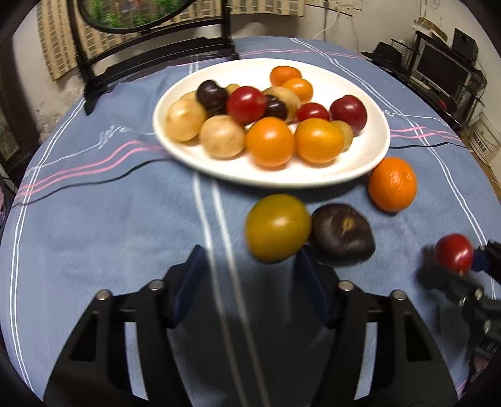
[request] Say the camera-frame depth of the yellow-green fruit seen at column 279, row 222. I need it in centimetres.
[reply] It's about 10.0 cm away.
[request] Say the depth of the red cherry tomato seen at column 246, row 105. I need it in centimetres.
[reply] It's about 12.8 cm away.
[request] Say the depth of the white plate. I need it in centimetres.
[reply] It's about 15.5 cm away.
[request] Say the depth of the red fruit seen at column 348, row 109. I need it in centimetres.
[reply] It's about 15.7 cm away.
